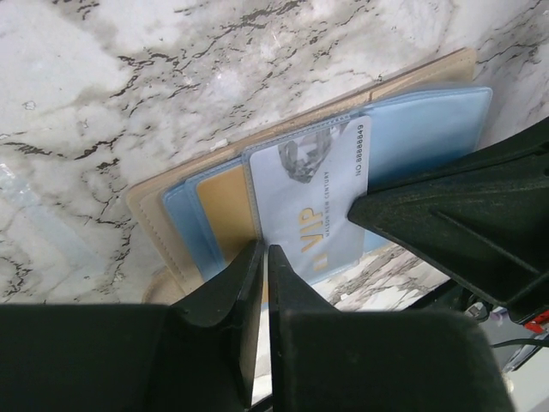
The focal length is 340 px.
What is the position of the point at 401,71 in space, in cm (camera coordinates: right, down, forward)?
(5.2, -5.8, 14.0)

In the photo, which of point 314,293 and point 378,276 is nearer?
point 314,293

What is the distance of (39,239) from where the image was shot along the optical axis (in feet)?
0.369

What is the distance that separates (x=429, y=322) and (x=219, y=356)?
0.030 m

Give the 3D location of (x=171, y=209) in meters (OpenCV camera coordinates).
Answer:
(-0.040, 0.000, 0.126)

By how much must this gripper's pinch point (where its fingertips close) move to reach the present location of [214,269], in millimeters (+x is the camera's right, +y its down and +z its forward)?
(-22, 8, 4)

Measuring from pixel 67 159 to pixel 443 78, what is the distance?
155 mm

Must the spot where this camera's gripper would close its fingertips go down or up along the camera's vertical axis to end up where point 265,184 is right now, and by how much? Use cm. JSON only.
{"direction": "up", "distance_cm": 2.9}

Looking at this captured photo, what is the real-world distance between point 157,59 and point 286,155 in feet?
0.184

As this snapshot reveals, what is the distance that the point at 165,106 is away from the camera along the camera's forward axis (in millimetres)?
106

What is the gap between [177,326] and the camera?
0.037 m

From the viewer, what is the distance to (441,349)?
0.100 feet

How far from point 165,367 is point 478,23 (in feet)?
0.581

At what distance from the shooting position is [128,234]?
0.127 m

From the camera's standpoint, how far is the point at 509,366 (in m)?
0.678

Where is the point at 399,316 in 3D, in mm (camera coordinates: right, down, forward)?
(12, 10, 33)

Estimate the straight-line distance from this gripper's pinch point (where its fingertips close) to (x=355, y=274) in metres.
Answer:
0.093

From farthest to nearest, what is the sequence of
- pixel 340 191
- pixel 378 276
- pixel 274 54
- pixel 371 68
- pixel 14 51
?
pixel 378 276 > pixel 340 191 > pixel 371 68 > pixel 274 54 > pixel 14 51

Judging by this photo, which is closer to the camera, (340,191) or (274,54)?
(274,54)

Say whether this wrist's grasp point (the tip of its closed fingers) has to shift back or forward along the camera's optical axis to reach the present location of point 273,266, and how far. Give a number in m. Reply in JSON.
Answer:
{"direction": "back", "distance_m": 0.035}

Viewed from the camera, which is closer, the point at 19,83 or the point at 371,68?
the point at 19,83

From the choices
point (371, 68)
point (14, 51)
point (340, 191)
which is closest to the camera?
point (14, 51)

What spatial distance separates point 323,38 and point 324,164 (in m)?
0.047

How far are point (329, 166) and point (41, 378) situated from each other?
12.5 cm

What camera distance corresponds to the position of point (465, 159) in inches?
5.85

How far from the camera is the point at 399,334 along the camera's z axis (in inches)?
1.23

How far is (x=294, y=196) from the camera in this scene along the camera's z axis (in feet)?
0.474
